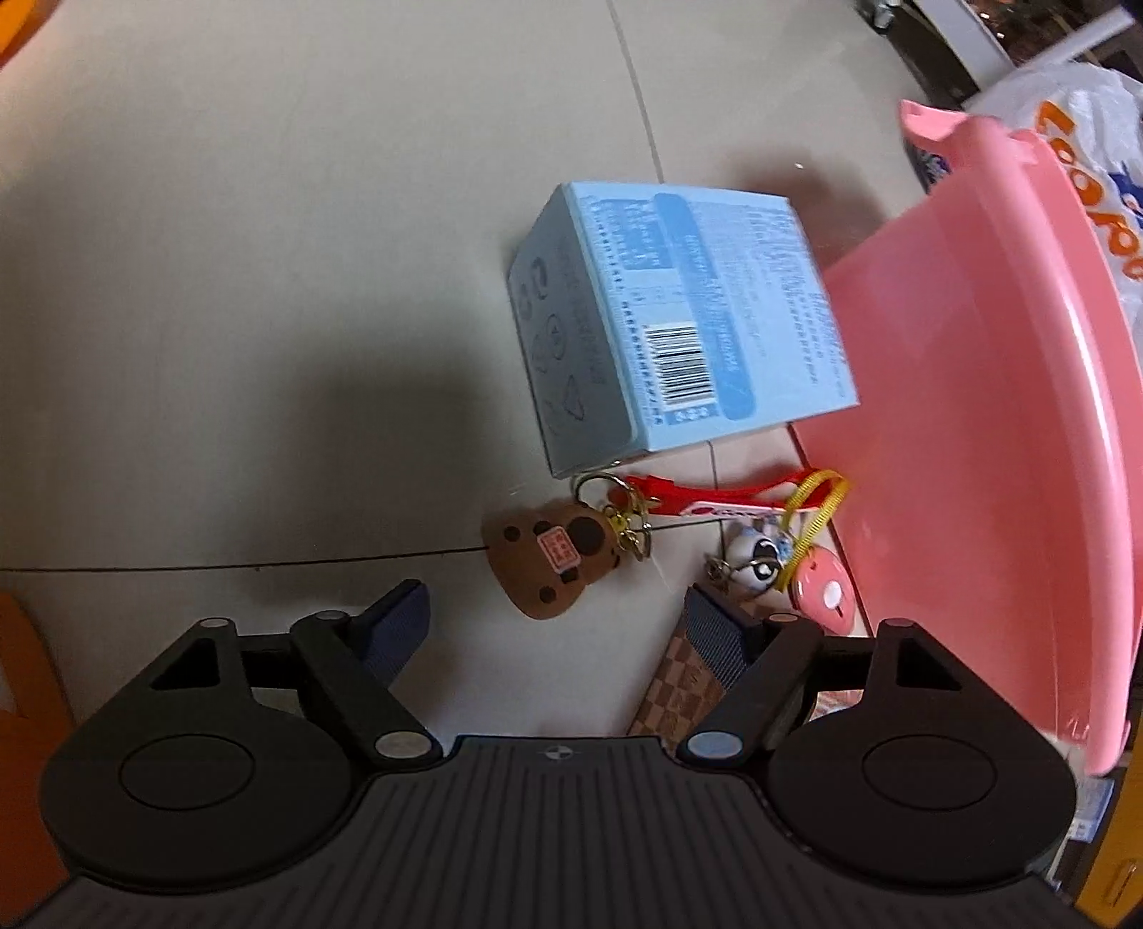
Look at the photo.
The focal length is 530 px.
1. A slot cut to match the width of the brown capybara keychain is used for the light blue box near column 679, row 322. Is the slot too narrow or too wide for it?
too narrow
2. Which of the light blue box near column 679, row 322 or the brown capybara keychain would leave less free room in a box after being packed?
the light blue box
